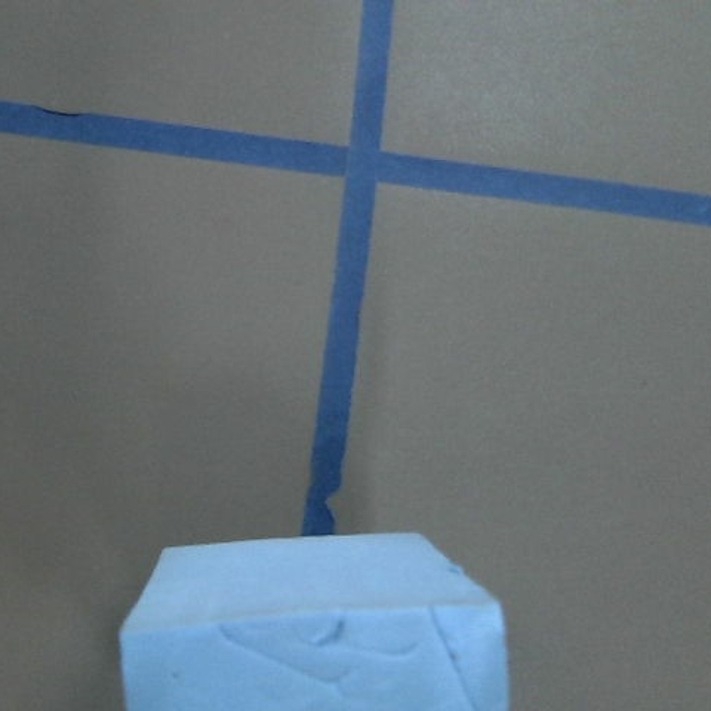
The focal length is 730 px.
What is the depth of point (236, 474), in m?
0.218
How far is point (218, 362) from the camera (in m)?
0.219
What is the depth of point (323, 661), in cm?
11.7
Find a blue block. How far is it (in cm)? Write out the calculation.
Pixel: (320, 622)
Edges: (125, 622), (502, 622)
Size in the image = 502 − 125 = 377 px
True size ≈ 6.2 cm
Distance from the camera = focal length × true size ÷ size in the image = 730 × 6.2 ÷ 377 = 12.0 cm
